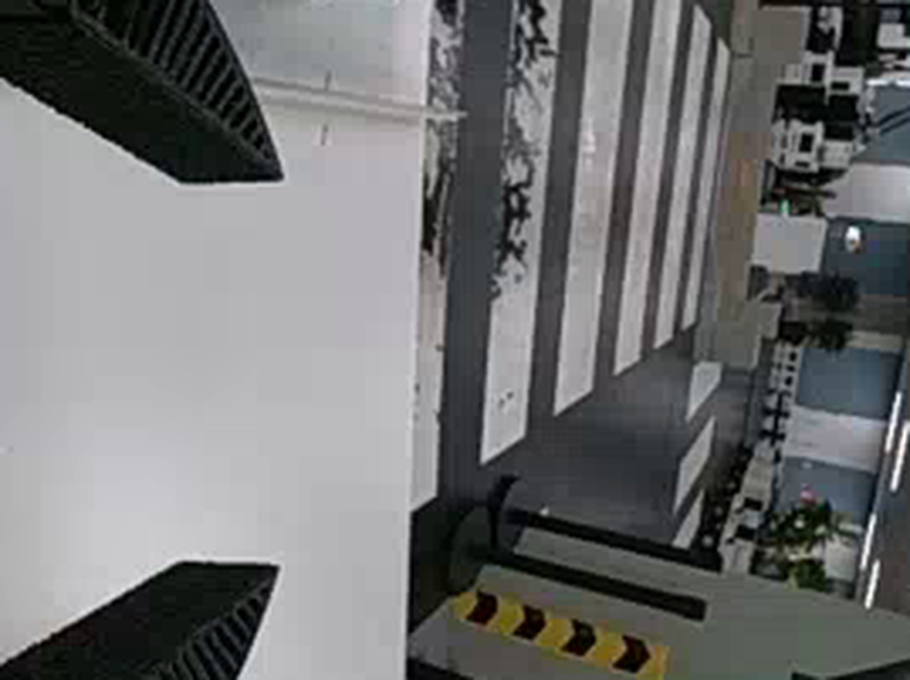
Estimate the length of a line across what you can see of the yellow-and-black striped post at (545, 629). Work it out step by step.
Real size ~ 78.5 cm
Edge pixels: (455, 602), (665, 666)
Size in pixels = sqrt((665 - 455)**2 + (666 - 602)**2) = 220 px
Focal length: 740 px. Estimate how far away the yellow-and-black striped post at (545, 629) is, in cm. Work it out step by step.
Distance = focal length * real size / size in pixels = 740 * 78.5 / 220 = 264.0 cm
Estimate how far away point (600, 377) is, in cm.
400.1
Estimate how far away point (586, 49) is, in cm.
300.6
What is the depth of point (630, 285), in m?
4.270
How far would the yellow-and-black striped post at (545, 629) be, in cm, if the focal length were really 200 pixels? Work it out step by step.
Distance = focal length * real size / size in pixels = 200 * 78.5 / 220 = 71.4 cm
